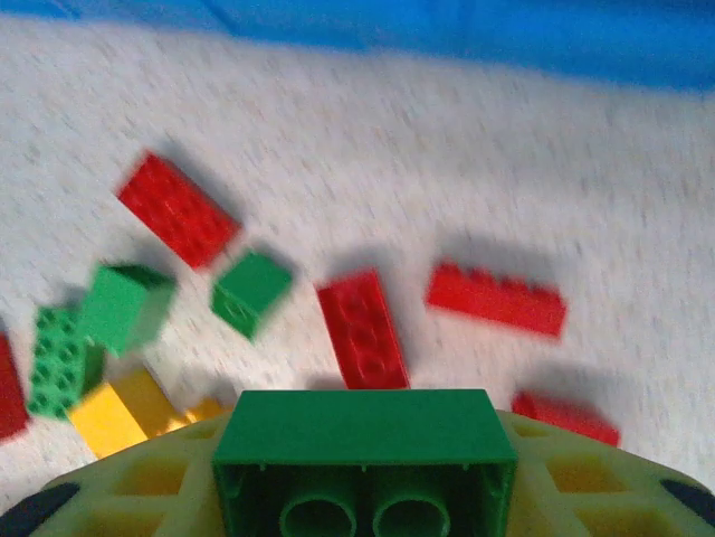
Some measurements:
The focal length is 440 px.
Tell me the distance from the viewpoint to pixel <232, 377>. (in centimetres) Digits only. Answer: 25.2
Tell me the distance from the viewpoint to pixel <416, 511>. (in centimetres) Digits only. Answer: 7.8
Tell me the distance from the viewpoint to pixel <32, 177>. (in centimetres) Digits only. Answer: 26.2
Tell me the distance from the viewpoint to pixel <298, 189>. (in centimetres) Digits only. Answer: 24.1
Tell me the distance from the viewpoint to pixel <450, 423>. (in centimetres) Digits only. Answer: 7.4
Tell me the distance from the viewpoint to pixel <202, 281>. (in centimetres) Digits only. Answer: 25.1
